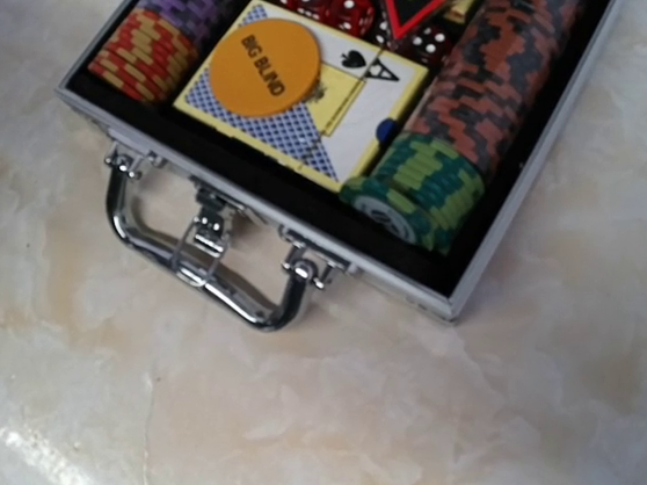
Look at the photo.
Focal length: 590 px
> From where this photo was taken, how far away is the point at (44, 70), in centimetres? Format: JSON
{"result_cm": 30.4}
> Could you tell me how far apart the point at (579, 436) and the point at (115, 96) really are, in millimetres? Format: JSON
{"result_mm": 235}
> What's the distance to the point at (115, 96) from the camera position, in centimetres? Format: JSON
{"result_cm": 24.5}
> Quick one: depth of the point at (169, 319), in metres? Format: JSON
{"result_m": 0.249}
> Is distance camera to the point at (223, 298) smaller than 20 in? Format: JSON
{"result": true}
